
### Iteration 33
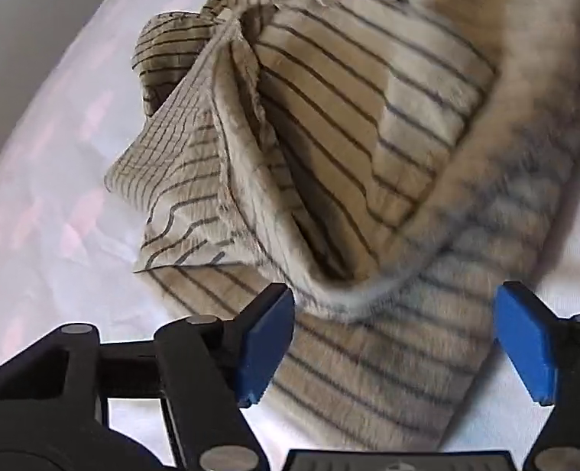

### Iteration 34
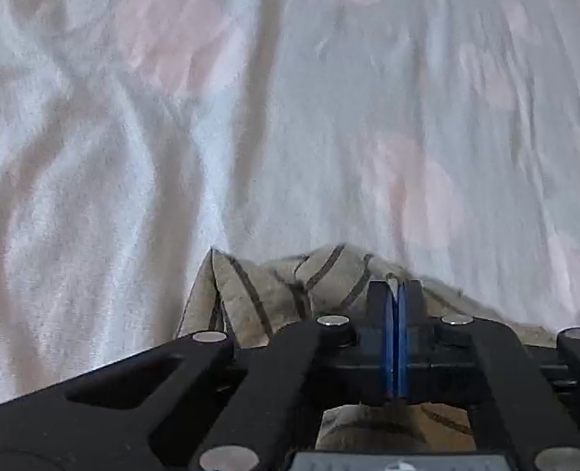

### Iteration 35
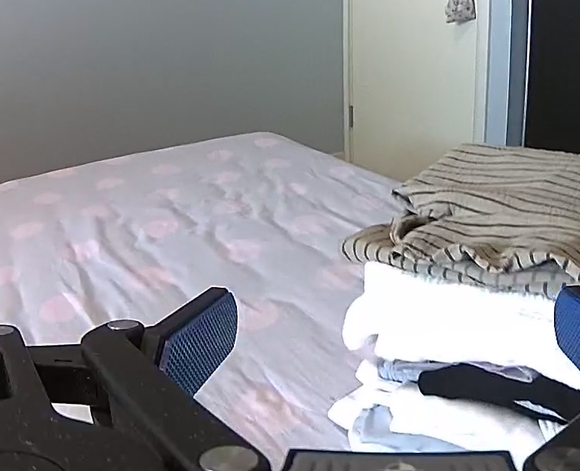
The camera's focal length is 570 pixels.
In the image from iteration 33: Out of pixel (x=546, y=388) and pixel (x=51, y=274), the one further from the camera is pixel (x=51, y=274).
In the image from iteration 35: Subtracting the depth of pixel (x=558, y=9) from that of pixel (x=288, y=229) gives -64.9 centimetres.
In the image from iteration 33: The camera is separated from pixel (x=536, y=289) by 17.3 centimetres.
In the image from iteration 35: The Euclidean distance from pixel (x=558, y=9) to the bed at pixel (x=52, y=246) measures 167.4 centimetres.
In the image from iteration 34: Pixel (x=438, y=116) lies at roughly 33.7 centimetres from the camera.
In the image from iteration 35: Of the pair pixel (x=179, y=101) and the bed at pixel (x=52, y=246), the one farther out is pixel (x=179, y=101).
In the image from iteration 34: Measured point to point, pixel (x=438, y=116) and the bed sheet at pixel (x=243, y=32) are 13.6 centimetres apart.
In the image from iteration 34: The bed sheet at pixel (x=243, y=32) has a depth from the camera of 27.0 centimetres.
